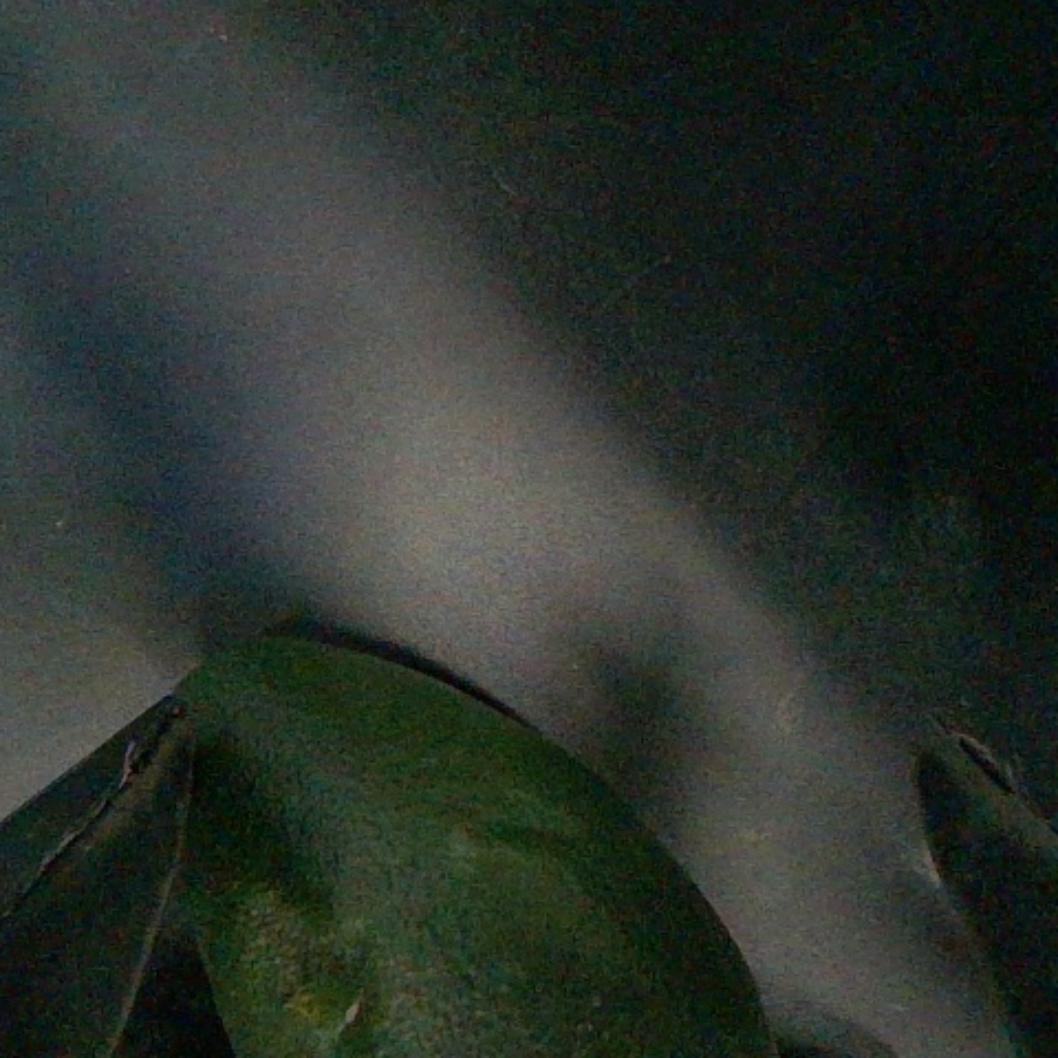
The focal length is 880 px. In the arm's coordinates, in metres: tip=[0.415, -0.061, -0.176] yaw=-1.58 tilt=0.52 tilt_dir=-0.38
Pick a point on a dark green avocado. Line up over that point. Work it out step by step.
Dark green avocado: pixel (435, 884)
Spot straight below the gripper: (499, 692)
Error right in the image ≈ -0.015 m
Error up in the image ≈ -0.010 m
Image right, in the arm's axes = (cos(yaw), sin(yaw)) = (cos(-1.58), sin(-1.58)) = (-0.009, -1.000)
Image up, in the arm's axes = (-sin(yaw), cos(yaw)) = (1.000, -0.009)
Move = error right × image right + error up × image up = -0.015 × (-0.009, -1.000) + (-0.010) × (1.000, -0.009) = (-0.010, 0.015) m
Target = tip + move = (0.415, -0.061) + (-0.010, 0.015) = (0.405, -0.046) m
Length of the move = √((-0.010)² + 0.015²) = 0.018 m
Lined up already (within 0.02 m)? 0.018 < 0.02, so yes
